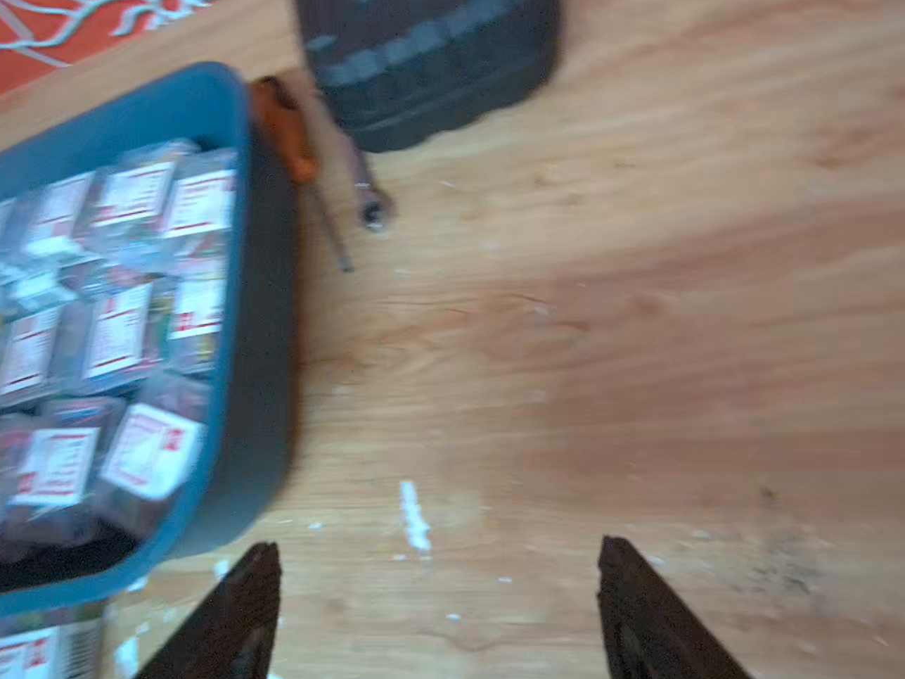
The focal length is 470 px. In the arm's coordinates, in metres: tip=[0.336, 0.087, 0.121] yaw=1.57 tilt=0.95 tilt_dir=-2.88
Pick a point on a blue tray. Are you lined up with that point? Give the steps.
Blue tray: at (195, 104)
Where the gripper would land if lowered straight down: (538, 555)
Offset right in the picture ~ -0.178 m
Offset up in the picture ~ 0.224 m
Picture right, in the arm's axes = (cos(yaw), sin(yaw)) = (cos(1.57), sin(1.57)) = (0.001, 1.000)
Picture up, in the arm's axes = (-sin(yaw), cos(yaw)) = (-1.000, 0.001)
Move = offset right * picture right + offset up * picture up = -0.178 * (0.001, 1.000) + 0.224 * (-1.000, 0.001) = (-0.224, -0.178) m
Goal = tip + move = (0.336, 0.087) + (-0.224, -0.178) = (0.112, -0.091) m
Length of the move = sqrt((-0.224)**2 + (-0.178)**2) = 0.286 m
Lined up (within 0.02 m)? 0.286 >= 0.02, so no
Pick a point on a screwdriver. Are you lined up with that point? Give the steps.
Screwdriver: at (275, 107)
Where the gripper would land if lowered straight down: (538, 555)
Offset right in the picture ~ -0.149 m
Offset up in the picture ~ 0.243 m
Picture right, in the arm's axes = (cos(yaw), sin(yaw)) = (cos(1.57), sin(1.57)) = (0.001, 1.000)
Picture up, in the arm's axes = (-sin(yaw), cos(yaw)) = (-1.000, 0.001)
Move = offset right * picture right + offset up * picture up = -0.149 * (0.001, 1.000) + 0.243 * (-1.000, 0.001) = (-0.243, -0.149) m
Goal = tip + move = (0.336, 0.087) + (-0.243, -0.149) = (0.093, -0.062) m
Length of the move = sqrt((-0.243)**2 + (-0.149)**2) = 0.285 m
Lined up (within 0.02 m)? 0.285 >= 0.02, so no
